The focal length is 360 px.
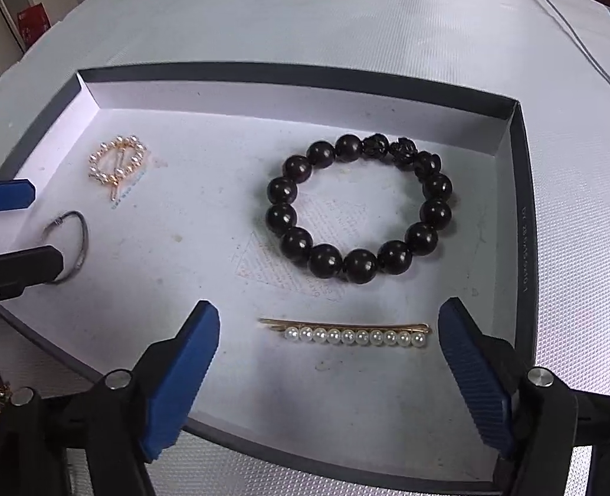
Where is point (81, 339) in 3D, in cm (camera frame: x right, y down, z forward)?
(-11.4, 4.9, 15.6)

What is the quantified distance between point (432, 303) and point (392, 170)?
7.3 cm

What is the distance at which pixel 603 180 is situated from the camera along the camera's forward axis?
0.164 meters

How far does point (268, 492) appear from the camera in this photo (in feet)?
0.397

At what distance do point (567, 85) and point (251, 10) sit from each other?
0.291 m

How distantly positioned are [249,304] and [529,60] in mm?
273

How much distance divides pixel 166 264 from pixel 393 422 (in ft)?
0.413

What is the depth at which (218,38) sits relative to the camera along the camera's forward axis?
0.894 feet

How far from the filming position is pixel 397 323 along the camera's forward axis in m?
0.145

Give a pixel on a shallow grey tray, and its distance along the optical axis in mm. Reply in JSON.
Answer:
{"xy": [522, 206], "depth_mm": 128}

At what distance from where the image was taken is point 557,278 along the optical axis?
0.476 ft

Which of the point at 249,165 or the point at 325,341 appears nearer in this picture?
the point at 325,341

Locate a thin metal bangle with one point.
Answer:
[74, 241]

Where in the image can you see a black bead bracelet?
(360, 206)

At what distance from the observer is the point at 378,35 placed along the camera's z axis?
0.813ft

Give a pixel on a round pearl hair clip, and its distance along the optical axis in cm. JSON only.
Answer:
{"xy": [118, 162], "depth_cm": 20.6}

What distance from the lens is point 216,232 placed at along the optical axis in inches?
6.90

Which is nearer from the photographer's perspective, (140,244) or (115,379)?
(115,379)

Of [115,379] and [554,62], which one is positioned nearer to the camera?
[115,379]

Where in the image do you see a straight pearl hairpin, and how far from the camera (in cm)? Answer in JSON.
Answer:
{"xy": [348, 334], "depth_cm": 14.5}

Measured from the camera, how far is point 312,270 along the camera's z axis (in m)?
0.153

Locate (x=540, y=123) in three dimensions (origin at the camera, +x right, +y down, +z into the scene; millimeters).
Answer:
(153, -78, 189)
